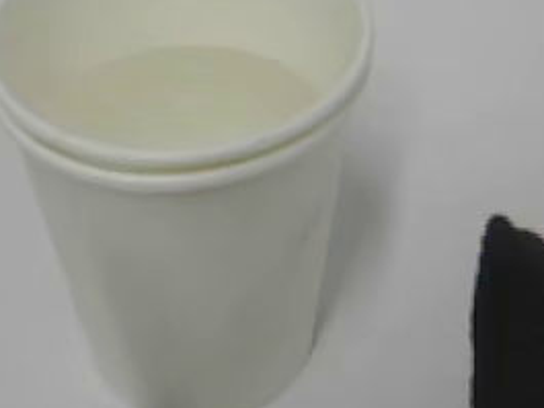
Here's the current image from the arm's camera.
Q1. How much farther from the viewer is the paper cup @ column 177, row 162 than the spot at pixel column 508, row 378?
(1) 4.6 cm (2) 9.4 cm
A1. 1

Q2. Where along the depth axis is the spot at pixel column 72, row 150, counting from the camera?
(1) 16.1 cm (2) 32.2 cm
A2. 1

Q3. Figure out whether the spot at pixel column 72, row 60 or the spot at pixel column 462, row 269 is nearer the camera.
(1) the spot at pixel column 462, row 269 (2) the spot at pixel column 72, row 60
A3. 2

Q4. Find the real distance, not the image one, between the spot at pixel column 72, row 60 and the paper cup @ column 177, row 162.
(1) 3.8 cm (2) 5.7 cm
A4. 2

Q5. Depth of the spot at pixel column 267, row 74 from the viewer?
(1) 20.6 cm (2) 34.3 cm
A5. 1

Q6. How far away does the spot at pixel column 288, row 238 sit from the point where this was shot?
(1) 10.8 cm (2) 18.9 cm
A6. 2

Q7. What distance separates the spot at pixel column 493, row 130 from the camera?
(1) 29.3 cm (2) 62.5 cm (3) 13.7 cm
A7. 1

